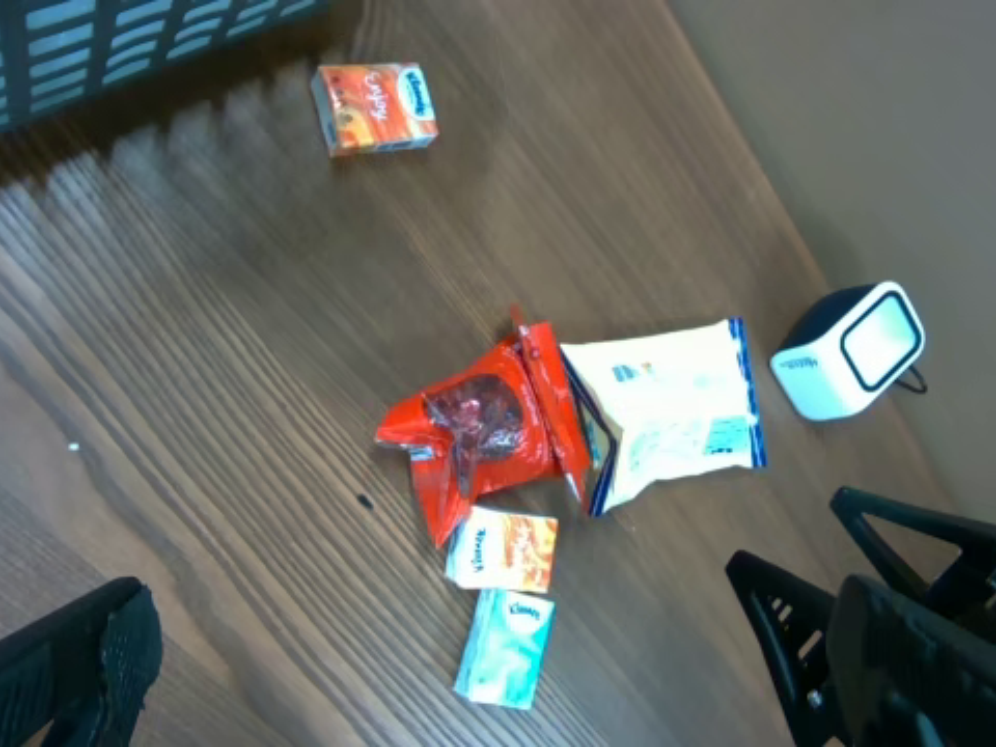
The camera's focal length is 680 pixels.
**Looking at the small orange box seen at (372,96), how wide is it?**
3.0 in.

